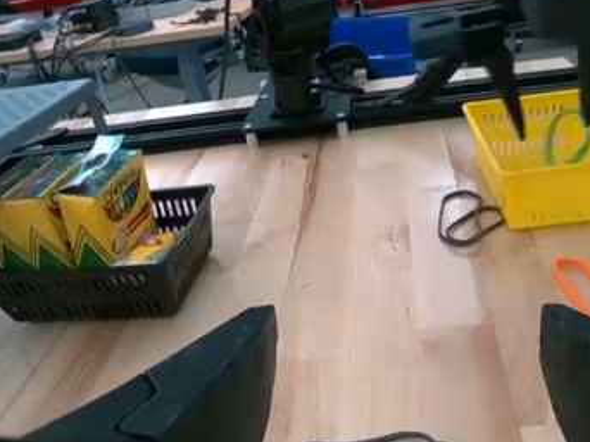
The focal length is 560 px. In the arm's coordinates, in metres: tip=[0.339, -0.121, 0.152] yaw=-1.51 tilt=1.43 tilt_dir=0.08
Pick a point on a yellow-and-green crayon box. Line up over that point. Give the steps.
Yellow-and-green crayon box: at (106, 195)
Going straight down, the gripper lands: below the picture
Gap right in the picture ≈ -0.188 m
Gap up in the picture ≈ 0.246 m
Picture right, in the arm's axes = (cos(yaw), sin(yaw)) = (cos(-1.51), sin(-1.51)) = (0.061, -0.998)
Picture up, in the arm's axes = (-sin(yaw), cos(yaw)) = (0.998, 0.061)
Move = gap right × picture right + gap up × picture up = -0.188 × (0.061, -0.998) + 0.246 × (0.998, 0.061) = (0.234, 0.203) m
Target = tip + move = (0.339, -0.121) + (0.234, 0.203) = (0.573, 0.082) m
Distance to move = √(0.234² + 0.203²) = 0.310 m
Lined up to begin with (within 0.02 m)? 0.310 ≥ 0.02, so no
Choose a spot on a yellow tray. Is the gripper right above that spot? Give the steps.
Yellow tray: at (558, 194)
Going straight down, the gripper lands: below the picture
Gap right in the picture ≈ 0.116 m
Gap up in the picture ≈ 0.284 m
Picture right, in the arm's axes = (cos(yaw), sin(yaw)) = (cos(-1.51), sin(-1.51)) = (0.061, -0.998)
Picture up, in the arm's axes = (-sin(yaw), cos(yaw)) = (0.998, 0.061)
Move = gap right × picture right + gap up × picture up = 0.116 × (0.061, -0.998) + 0.284 × (0.998, 0.061) = (0.291, -0.098) m
Target = tip + move = (0.339, -0.121) + (0.291, -0.098) = (0.630, -0.219) m
Distance to move = √(0.291² + (-0.098)²) = 0.307 m
Lined up (within 0.02 m)? 0.307 ≥ 0.02, so no
